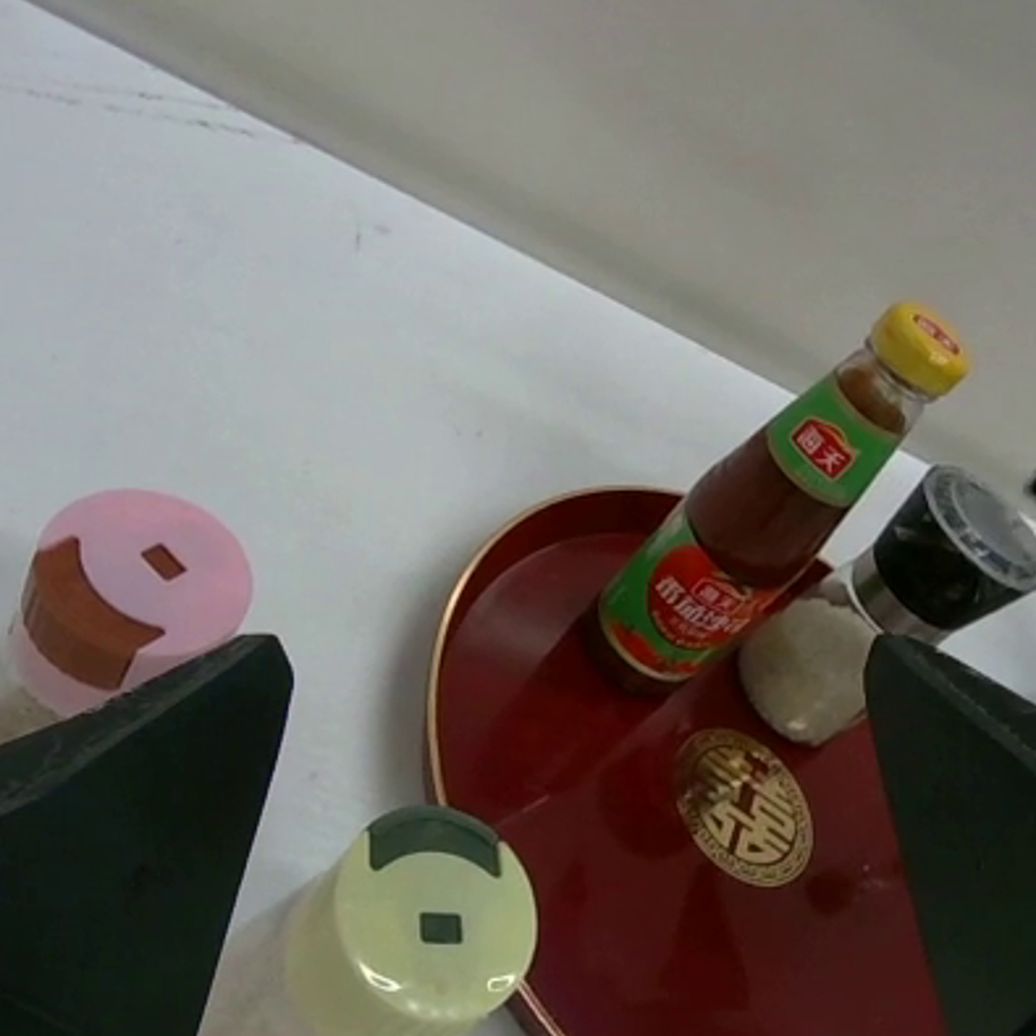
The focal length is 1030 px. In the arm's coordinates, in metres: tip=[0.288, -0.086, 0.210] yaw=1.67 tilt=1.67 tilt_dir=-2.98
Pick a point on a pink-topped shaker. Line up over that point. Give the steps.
Pink-topped shaker: at (137, 583)
Where the gripper would land: (336, 916)
Offset right in the image ≈ -0.059 m
Offset up in the image ≈ 0.060 m
Image right, in the arm's axes = (cos(yaw), sin(yaw)) = (cos(1.67), sin(1.67)) = (-0.099, 0.995)
Image up, in the arm's axes = (-sin(yaw), cos(yaw)) = (-0.995, -0.099)
Move = offset right × image right + offset up × image up = -0.059 × (-0.099, 0.995) + 0.060 × (-0.995, -0.099) = (-0.054, -0.065) m
Target = tip + move = (0.288, -0.086) + (-0.054, -0.065) = (0.234, -0.151) m
Distance to move = √((-0.054)² + (-0.065)²) = 0.085 m
Already lined up (within 0.02 m)? 0.085 ≥ 0.02, so no
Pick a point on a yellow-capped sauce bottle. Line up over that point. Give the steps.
Yellow-capped sauce bottle: at (767, 504)
Where the gripper would land: (336, 916)
Offset right in the image ≈ 0.118 m
Offset up in the image ≈ 0.172 m
Image right, in the arm's axes = (cos(yaw), sin(yaw)) = (cos(1.67), sin(1.67)) = (-0.099, 0.995)
Image up, in the arm's axes = (-sin(yaw), cos(yaw)) = (-0.995, -0.099)
Move = offset right × image right + offset up × image up = 0.118 × (-0.099, 0.995) + 0.172 × (-0.995, -0.099) = (-0.183, 0.100) m
Target = tip + move = (0.288, -0.086) + (-0.183, 0.100) = (0.105, 0.014) m
Distance to move = √((-0.183)² + 0.100²) = 0.209 m
Already lined up (within 0.02 m)? 0.209 ≥ 0.02, so no
